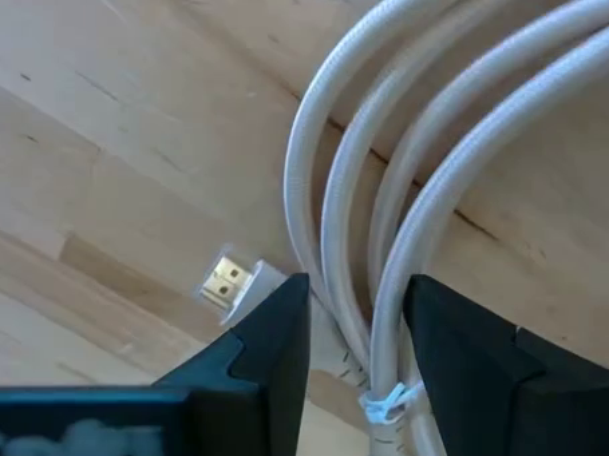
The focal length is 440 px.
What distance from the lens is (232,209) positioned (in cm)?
10.4

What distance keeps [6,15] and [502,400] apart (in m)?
0.117

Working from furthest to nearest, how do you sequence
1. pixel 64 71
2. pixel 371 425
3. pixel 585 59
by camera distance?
1. pixel 371 425
2. pixel 64 71
3. pixel 585 59

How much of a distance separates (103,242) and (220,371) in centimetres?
6.9

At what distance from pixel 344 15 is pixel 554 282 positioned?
0.075 meters

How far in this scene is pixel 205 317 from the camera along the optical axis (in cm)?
12.2

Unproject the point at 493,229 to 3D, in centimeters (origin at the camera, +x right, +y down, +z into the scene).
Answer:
(4.2, 0.0, 9.5)

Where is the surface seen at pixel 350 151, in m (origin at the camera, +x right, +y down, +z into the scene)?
(0.009, -0.016, 0.089)

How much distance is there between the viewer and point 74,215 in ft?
0.370

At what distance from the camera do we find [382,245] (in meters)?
0.099

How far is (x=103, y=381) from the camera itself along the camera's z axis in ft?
0.473

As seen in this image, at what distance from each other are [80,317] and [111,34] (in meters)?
0.082

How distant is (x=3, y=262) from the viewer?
0.411 feet

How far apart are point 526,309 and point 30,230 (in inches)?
5.03

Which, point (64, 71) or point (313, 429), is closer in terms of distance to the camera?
point (64, 71)

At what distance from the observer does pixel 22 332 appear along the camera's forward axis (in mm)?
139

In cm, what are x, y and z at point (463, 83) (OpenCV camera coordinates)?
(3.0, -2.7, 8.0)

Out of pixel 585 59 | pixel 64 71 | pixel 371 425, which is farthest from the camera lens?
pixel 371 425

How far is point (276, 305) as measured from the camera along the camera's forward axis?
8.7cm

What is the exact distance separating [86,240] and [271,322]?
6.5 cm

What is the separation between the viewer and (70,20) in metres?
0.088

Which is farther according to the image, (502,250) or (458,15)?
(502,250)

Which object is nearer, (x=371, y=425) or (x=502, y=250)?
(x=502, y=250)
